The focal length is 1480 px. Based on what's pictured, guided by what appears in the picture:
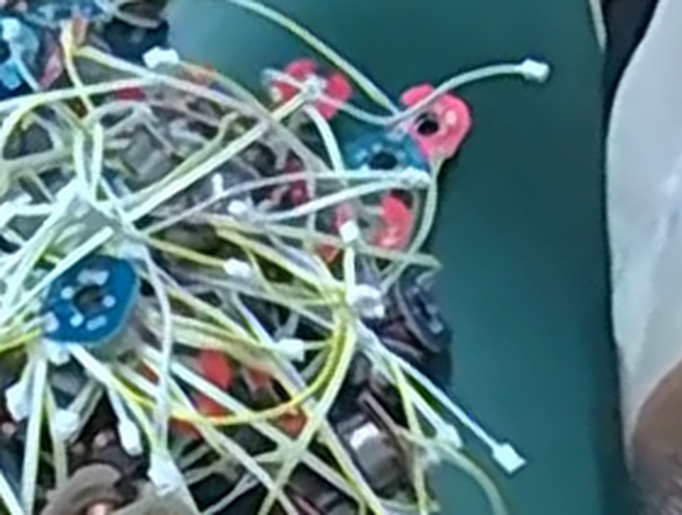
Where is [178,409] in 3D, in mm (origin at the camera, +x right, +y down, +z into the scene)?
(-31, 29, 280)

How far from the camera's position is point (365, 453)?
1.002ft

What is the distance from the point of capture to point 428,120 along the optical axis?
0.38 metres

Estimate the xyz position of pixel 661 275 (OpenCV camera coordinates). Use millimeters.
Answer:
(60, 3, 281)

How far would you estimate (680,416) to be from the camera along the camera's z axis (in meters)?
0.28

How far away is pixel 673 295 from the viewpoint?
0.28 m

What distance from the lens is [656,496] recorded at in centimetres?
27.8

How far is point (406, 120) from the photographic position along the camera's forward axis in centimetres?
38.1

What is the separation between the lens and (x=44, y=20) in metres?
0.39

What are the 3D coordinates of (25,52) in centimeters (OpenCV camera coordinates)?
(-8.3, -5.4, 38.5)

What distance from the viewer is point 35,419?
0.898 ft

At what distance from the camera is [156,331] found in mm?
289

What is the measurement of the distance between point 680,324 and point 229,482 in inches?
3.80
